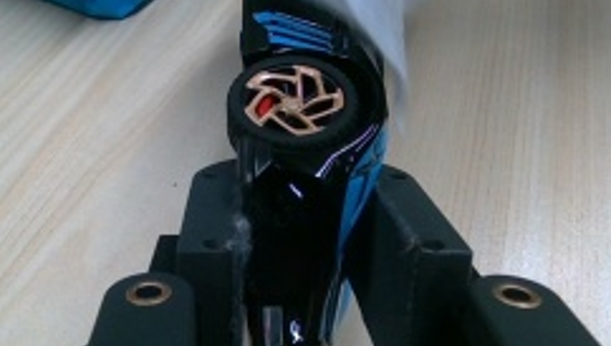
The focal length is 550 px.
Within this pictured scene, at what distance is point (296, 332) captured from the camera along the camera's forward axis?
0.297ft

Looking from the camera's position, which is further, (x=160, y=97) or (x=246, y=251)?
(x=160, y=97)

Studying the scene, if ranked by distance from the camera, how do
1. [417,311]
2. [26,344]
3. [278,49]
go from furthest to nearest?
[26,344], [278,49], [417,311]

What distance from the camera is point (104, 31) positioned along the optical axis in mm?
211

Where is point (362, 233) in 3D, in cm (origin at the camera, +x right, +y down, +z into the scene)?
(1.0, 1.0, 9.6)

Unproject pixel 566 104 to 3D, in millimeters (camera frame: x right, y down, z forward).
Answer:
(84, -22, 186)

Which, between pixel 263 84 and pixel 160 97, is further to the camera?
pixel 160 97

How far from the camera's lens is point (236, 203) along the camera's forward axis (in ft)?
0.287

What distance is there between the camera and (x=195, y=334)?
68mm

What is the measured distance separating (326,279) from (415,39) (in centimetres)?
14.0

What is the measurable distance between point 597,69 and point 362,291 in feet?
0.480

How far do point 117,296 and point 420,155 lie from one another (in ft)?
0.393

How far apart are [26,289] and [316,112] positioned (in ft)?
0.323

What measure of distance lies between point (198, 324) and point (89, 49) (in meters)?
0.163

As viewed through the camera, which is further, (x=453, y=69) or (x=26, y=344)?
(x=453, y=69)

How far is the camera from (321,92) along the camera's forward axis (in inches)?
3.61

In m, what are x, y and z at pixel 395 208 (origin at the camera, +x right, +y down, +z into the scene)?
(0.013, 0.005, 0.086)

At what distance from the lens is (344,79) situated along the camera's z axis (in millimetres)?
93

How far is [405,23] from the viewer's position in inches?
8.42

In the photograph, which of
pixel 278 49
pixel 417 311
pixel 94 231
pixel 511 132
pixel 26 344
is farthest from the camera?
pixel 511 132

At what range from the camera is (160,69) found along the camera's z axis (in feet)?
0.644

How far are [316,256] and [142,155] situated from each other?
97 mm

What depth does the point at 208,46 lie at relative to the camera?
204mm
